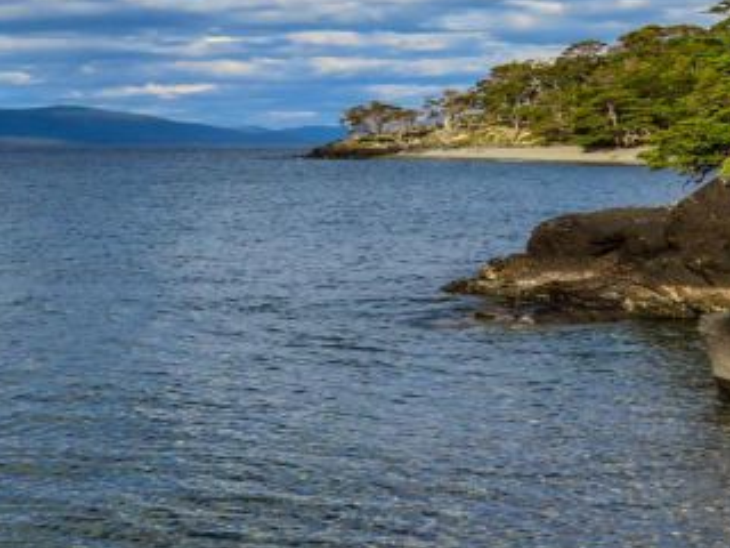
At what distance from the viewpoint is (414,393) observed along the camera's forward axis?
27.5 m

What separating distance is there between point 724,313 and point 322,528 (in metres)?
12.1

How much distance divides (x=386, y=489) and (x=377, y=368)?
10.6 m

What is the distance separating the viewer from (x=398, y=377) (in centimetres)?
2940

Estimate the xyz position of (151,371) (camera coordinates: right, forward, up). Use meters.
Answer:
(-5.37, 31.27, -2.39)

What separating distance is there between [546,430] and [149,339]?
628 inches

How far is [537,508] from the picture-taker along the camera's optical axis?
746 inches

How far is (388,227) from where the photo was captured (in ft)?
244

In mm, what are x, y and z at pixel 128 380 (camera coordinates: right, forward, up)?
(-5719, 30103, -2522)

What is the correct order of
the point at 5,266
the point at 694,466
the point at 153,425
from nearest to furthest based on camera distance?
the point at 694,466, the point at 153,425, the point at 5,266

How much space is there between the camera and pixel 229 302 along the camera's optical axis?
44136 millimetres

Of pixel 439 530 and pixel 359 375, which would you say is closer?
pixel 439 530

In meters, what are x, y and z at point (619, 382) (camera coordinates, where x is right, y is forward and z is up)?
(5.90, 28.15, -2.47)

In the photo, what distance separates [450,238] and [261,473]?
4545 cm

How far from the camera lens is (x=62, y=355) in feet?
111

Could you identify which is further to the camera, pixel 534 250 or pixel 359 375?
pixel 534 250

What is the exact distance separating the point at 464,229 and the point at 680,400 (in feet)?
152

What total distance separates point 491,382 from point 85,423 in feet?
30.3

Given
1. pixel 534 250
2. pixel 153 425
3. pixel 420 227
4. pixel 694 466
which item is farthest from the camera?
pixel 420 227

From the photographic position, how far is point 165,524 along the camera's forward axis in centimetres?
1874

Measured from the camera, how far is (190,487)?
20701 mm

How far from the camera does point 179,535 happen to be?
18205mm

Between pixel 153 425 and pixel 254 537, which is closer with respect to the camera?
pixel 254 537
